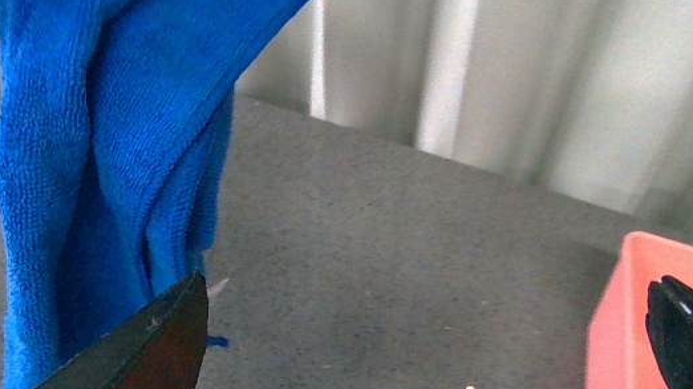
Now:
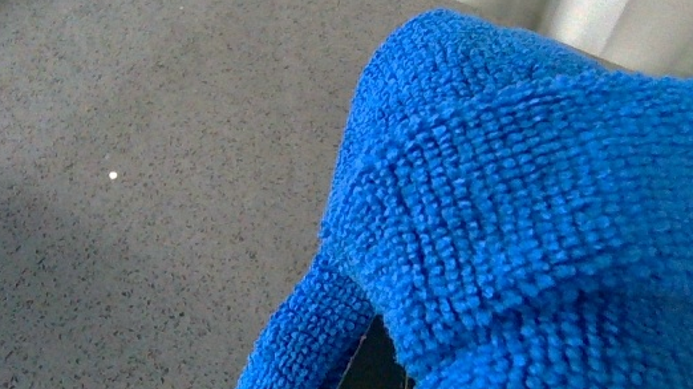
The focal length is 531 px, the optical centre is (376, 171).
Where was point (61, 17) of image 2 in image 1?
hidden
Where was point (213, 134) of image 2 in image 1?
hidden
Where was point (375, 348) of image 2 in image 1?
on the gripper
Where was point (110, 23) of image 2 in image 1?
hidden
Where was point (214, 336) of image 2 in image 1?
hidden
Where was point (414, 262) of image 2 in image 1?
moved
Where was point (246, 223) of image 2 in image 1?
hidden
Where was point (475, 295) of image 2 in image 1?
moved
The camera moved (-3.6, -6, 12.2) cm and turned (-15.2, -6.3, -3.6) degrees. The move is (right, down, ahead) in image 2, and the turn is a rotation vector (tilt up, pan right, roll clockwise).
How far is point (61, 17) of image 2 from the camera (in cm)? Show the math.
Same point in image 1: hidden, so can't triangulate
Estimated depth ≈ 44.4 cm
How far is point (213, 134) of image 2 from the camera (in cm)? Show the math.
Same point in image 1: hidden, so can't triangulate
Estimated depth ≈ 38.0 cm
